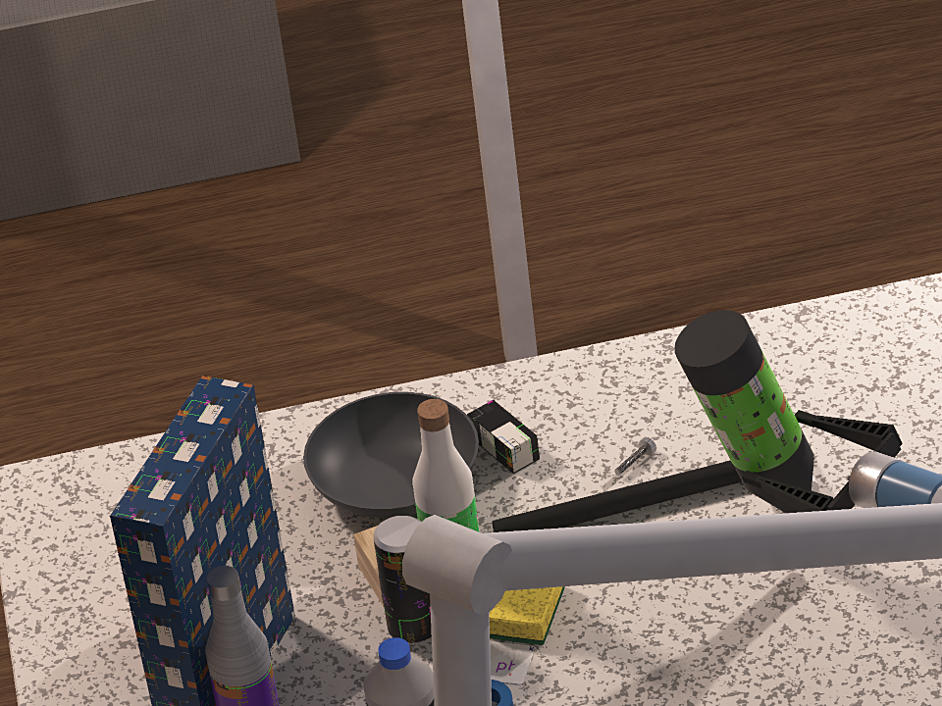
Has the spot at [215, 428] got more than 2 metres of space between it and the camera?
Yes

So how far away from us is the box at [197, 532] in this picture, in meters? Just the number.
3.34

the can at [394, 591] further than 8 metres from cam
No

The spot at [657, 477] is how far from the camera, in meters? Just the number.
3.71

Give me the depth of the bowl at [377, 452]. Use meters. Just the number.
3.78

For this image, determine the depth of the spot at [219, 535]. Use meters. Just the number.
3.39

